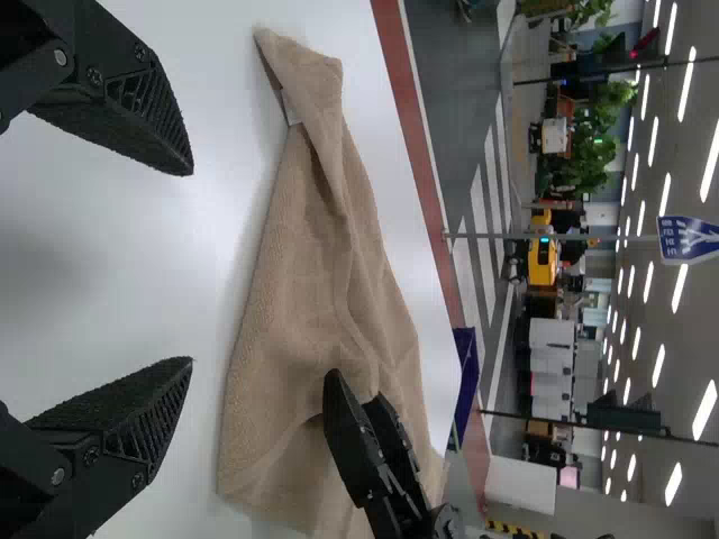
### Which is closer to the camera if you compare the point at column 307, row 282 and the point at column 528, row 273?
the point at column 307, row 282

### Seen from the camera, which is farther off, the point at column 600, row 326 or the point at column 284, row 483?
the point at column 600, row 326

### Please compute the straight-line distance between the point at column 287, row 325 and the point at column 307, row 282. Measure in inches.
around 1.8 inches

